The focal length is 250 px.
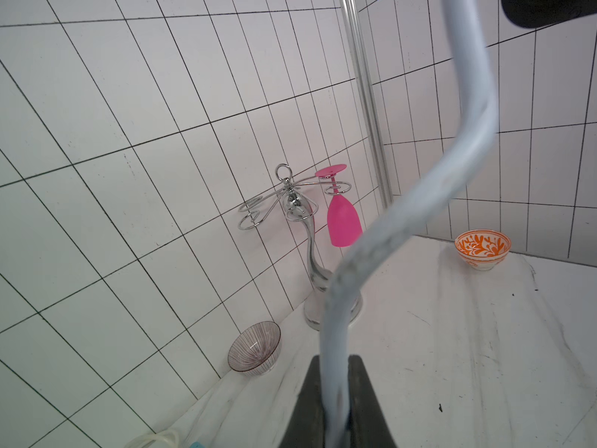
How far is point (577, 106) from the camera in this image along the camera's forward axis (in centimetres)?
40.0

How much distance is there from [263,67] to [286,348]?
0.571 metres

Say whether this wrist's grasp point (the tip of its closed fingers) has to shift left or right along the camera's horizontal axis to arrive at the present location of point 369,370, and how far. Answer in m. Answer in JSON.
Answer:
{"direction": "right", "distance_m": 0.117}

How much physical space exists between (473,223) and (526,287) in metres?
0.241

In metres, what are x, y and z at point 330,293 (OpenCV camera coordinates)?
(0.009, 0.018, 0.069)

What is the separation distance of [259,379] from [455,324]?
0.397 meters

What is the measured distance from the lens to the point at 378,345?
1.544 feet

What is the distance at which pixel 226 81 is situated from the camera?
0.522 metres

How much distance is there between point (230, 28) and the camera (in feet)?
1.683

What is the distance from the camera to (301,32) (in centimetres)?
59.9

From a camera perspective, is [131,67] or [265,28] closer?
[131,67]

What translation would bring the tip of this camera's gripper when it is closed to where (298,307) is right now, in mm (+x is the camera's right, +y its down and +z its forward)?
(-8, 151, 554)

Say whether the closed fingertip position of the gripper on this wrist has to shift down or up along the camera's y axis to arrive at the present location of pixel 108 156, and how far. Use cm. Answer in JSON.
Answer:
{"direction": "up", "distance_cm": 14.8}

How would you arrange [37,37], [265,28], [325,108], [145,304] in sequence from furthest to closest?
1. [325,108]
2. [265,28]
3. [145,304]
4. [37,37]

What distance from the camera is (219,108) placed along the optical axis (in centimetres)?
52.0

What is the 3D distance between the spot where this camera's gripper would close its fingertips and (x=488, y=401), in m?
0.399

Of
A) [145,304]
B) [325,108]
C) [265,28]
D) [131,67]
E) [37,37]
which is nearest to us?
[37,37]

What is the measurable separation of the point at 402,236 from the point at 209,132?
0.523 m

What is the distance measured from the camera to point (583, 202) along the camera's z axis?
0.448 m

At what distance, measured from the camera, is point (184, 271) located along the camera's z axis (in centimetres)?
51.7

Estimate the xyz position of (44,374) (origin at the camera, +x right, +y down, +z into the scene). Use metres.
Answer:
(-0.369, 0.208, 0.425)

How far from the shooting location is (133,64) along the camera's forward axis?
17.31 inches

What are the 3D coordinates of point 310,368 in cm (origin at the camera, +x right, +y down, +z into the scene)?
(0.5, 4.6, 8.6)

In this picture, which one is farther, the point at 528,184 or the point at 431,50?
the point at 431,50

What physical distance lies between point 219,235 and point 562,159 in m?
0.724

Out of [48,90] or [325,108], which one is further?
[325,108]

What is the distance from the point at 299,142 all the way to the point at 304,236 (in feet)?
0.746
